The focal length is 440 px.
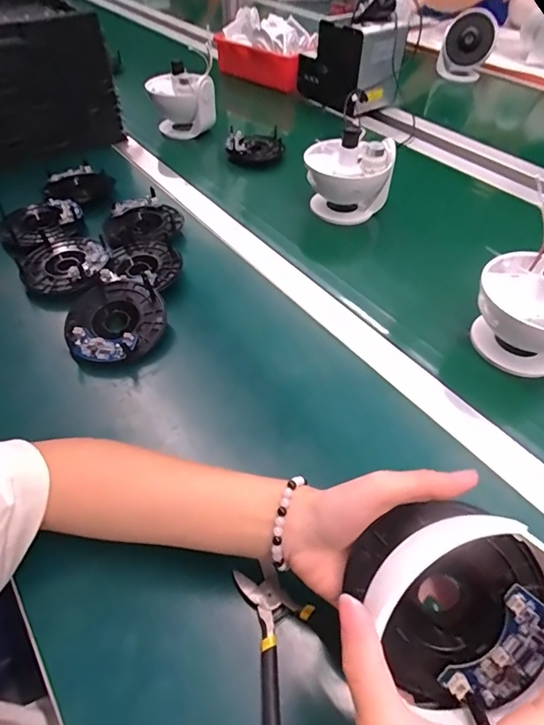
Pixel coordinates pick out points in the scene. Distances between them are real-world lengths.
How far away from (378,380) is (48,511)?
0.334 metres

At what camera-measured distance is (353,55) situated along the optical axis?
31.87 inches

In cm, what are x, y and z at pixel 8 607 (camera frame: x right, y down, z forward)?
(-45.8, 42.7, 77.2)

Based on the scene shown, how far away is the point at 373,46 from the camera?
79.9cm

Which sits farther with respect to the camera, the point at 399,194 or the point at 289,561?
the point at 399,194

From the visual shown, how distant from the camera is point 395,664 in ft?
0.766

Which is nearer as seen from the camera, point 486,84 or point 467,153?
point 467,153

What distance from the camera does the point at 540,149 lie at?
4.679 feet

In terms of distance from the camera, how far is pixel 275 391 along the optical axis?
455mm

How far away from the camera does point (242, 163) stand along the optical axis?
29.07 inches

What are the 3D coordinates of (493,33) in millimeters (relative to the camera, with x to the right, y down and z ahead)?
(493, -733, 990)

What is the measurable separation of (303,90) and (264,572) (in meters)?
0.931

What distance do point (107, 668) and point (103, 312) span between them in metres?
0.314

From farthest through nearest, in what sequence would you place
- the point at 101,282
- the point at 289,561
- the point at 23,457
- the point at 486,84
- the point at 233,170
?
the point at 486,84
the point at 233,170
the point at 101,282
the point at 23,457
the point at 289,561

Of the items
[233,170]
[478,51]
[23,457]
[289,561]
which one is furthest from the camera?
[478,51]

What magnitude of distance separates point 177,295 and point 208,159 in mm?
439

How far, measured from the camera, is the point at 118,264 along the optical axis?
526mm

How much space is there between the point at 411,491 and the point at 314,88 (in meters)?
0.887

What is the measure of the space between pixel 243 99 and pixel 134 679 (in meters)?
1.119

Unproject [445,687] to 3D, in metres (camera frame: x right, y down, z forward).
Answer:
(0.089, 0.166, 0.228)

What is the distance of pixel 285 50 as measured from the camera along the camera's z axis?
3.030 ft

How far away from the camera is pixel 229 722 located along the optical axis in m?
0.261

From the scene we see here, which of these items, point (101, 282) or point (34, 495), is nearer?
point (34, 495)
